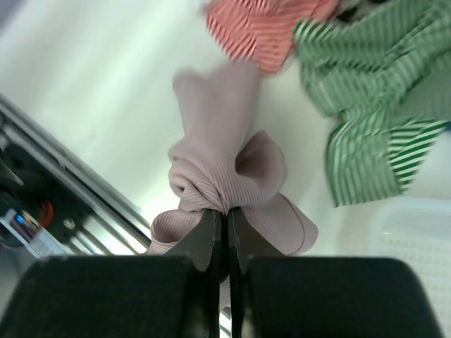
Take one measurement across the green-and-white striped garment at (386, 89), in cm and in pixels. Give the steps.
Physical span ~ 22.4 cm
Endpoints: (370, 14), (407, 188)
Span in pixels = sqrt((407 - 370)**2 + (188 - 14)**2) = 178 px
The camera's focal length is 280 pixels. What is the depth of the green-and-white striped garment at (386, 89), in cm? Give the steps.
Depth = focal length * physical span / span in pixels = 280 * 22.4 / 178 = 35.2 cm
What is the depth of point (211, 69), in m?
0.433
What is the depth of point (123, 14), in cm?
47.0
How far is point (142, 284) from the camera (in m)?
0.032
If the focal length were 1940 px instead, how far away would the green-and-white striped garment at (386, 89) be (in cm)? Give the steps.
Depth = focal length * physical span / span in pixels = 1940 * 22.4 / 178 = 244.1 cm
